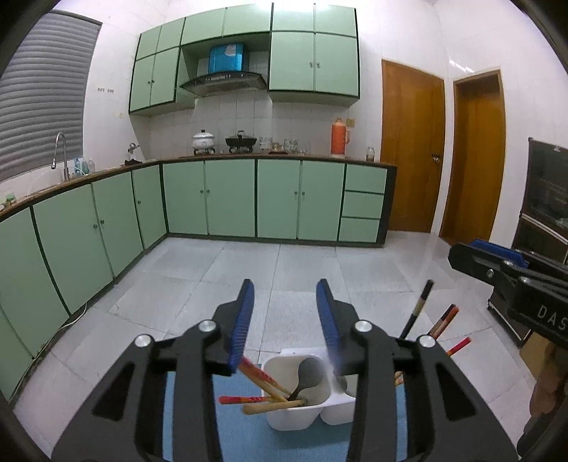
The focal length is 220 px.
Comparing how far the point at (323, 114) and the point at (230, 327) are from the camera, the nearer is the point at (230, 327).
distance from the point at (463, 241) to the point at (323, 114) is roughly 2.2 m
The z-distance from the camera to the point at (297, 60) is 1.4 m.
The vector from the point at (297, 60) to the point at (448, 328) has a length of 2.3 m.
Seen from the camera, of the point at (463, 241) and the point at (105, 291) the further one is the point at (463, 241).
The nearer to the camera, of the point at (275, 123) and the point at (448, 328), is the point at (448, 328).
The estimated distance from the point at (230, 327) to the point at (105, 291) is 1.7 m.
